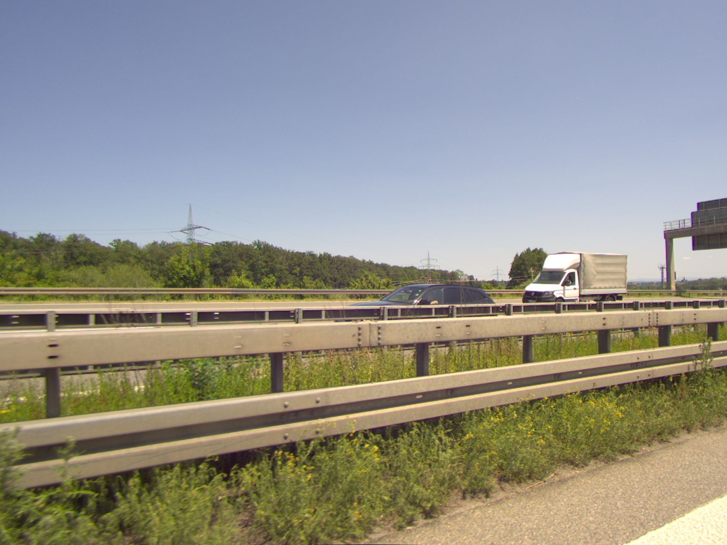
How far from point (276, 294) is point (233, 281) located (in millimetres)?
2980

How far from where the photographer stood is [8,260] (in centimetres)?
2445

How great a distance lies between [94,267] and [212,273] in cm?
688

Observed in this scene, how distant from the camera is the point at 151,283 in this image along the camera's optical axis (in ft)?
92.1

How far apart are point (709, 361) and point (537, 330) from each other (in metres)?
3.05

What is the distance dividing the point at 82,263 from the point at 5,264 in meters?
3.59

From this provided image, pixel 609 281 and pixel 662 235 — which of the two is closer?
pixel 609 281

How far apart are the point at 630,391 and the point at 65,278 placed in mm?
29827

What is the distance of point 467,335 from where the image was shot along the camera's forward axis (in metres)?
3.92

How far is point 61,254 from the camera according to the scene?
2625cm

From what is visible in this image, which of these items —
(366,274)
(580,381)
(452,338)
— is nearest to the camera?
(452,338)

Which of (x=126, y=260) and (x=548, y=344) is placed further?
(x=126, y=260)

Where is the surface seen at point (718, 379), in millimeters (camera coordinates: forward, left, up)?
(5425, -4360, -1268)

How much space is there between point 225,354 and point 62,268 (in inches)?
1163

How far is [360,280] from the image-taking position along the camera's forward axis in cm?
3771

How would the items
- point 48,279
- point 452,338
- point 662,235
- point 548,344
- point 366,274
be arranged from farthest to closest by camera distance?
point 662,235 → point 366,274 → point 48,279 → point 548,344 → point 452,338

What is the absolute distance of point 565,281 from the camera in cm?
2465

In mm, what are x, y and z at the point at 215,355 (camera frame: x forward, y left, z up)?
(2860, 943, -509)

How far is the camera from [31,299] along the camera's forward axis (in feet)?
68.7

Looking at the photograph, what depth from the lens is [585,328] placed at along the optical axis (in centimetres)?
474

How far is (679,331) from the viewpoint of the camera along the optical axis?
29.9 ft

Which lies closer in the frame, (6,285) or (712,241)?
(6,285)

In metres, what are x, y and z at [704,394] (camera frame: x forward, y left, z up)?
(5.05, -3.90, -1.34)
